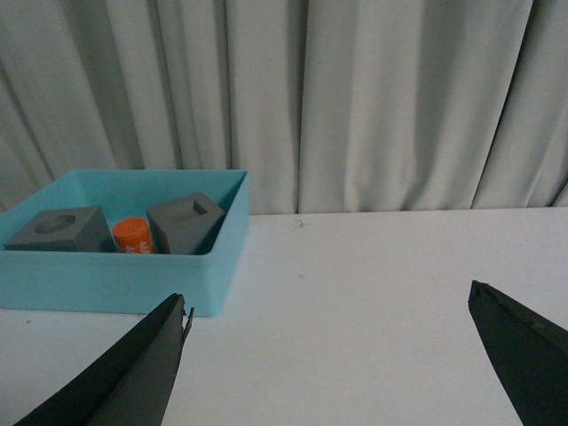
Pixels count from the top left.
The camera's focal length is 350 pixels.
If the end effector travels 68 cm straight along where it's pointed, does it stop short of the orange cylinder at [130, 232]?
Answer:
no
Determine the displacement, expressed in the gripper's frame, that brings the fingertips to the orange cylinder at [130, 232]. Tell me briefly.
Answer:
It's 20.8 cm left, 17.6 cm down and 30.8 cm forward.
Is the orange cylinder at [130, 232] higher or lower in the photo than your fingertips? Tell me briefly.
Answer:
The orange cylinder at [130, 232] is higher in the photo.
